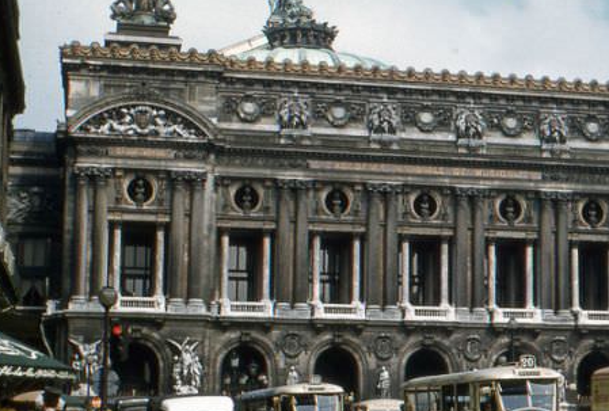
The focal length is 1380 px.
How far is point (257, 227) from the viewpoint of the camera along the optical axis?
2723 inches

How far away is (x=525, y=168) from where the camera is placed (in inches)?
2817

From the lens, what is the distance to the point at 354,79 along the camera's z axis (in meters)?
70.4

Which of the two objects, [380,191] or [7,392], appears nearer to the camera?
[7,392]

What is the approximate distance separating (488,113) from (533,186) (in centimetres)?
451

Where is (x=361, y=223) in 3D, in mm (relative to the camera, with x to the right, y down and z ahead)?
(2894, 894, 69960)

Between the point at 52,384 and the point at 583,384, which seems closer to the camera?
the point at 52,384

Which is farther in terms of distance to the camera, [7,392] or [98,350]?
[98,350]

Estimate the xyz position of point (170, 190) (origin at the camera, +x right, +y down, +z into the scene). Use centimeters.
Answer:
(-654, -72, 6779)

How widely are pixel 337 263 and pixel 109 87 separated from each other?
15.5 m

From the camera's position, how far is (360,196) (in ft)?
230

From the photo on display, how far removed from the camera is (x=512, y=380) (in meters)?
38.9

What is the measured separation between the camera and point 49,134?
78719mm

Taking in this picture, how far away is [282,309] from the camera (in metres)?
68.5

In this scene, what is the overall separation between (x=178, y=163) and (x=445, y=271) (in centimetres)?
1479

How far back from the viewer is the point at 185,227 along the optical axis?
67.7 meters

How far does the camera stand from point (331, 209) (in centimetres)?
7020

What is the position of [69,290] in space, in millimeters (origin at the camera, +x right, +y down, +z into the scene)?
(-11226, 4106, 66777)

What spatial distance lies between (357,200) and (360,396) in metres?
9.94

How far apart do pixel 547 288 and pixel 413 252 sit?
7.66 m

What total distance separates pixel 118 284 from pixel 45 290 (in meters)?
6.18
